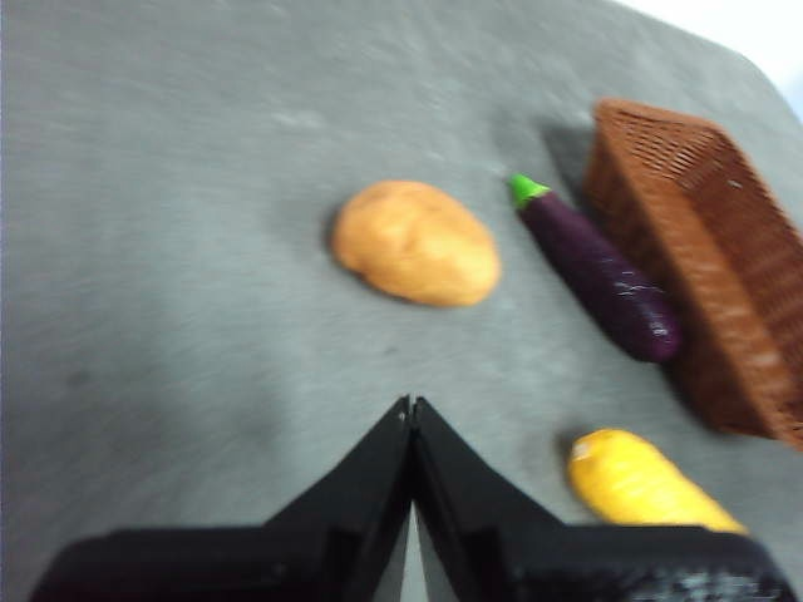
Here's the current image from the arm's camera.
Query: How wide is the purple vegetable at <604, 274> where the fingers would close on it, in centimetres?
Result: 4.0 centimetres.
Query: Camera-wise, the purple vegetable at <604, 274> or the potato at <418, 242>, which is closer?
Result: The potato.
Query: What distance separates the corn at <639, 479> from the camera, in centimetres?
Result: 29.6 centimetres.
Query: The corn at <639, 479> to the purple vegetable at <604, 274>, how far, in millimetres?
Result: 139 millimetres.
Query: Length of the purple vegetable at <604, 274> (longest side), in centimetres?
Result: 16.9 centimetres.
